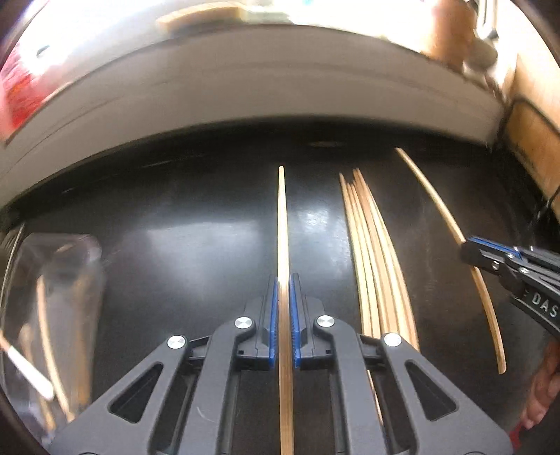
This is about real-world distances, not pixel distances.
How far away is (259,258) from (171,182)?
0.156m

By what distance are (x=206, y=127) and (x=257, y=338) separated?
0.270 meters

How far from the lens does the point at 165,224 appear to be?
0.672 feet

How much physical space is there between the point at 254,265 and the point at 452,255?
0.724ft

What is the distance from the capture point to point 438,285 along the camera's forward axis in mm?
169

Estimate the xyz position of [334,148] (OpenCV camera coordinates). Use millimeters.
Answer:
(77, -113, 289)

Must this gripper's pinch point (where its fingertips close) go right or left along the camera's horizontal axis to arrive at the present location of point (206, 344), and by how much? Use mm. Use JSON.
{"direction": "left", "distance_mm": 28}

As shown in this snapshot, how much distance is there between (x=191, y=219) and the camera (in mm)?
209

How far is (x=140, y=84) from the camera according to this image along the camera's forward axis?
7.22 inches

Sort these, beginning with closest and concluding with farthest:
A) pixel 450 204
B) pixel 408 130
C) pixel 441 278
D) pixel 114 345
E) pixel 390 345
pixel 390 345 → pixel 114 345 → pixel 441 278 → pixel 450 204 → pixel 408 130

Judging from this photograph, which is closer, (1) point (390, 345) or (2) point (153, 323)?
(1) point (390, 345)

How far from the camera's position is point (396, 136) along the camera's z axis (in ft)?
0.979

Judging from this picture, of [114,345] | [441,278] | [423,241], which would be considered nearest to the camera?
[114,345]

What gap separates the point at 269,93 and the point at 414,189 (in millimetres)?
230

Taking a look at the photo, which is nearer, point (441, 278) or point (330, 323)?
point (330, 323)

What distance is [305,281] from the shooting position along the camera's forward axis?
6.88 inches

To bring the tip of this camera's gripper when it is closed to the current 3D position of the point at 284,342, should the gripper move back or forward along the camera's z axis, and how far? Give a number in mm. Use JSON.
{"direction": "back", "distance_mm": 30}

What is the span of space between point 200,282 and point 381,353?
151mm

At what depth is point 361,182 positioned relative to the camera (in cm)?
24.4

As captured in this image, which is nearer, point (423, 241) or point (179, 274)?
point (179, 274)

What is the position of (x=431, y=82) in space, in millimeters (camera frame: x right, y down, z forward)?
(243, -233, 223)

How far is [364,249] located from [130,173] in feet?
1.073

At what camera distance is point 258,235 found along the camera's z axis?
200 millimetres

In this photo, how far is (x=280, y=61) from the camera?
205 millimetres

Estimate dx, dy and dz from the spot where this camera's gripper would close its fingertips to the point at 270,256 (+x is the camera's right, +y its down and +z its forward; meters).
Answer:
(-0.008, -0.009, 0.057)

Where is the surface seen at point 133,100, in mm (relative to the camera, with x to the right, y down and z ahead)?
(-195, -167, 198)

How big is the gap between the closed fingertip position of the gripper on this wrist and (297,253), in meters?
0.063
